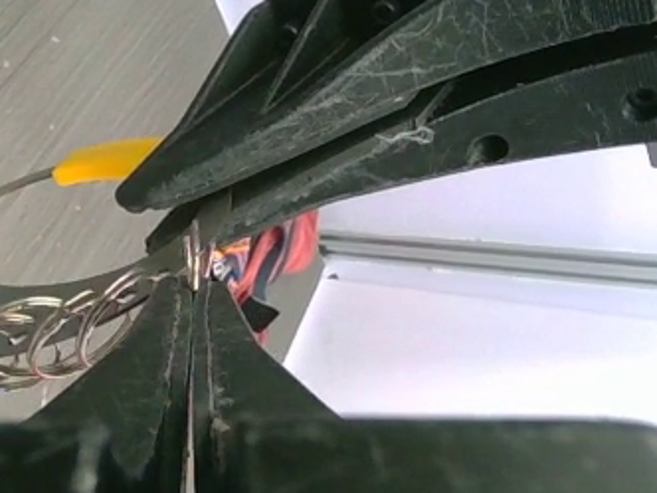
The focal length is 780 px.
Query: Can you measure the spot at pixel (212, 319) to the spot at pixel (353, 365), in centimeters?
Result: 88.3 centimeters
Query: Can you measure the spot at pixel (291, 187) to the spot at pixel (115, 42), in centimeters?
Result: 52.7 centimeters
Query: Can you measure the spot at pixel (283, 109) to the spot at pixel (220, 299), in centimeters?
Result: 6.1 centimeters
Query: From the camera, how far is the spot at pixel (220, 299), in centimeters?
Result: 12.7 centimeters
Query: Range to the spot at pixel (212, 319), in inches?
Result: 4.6 inches
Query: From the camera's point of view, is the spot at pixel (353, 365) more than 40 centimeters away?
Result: Yes
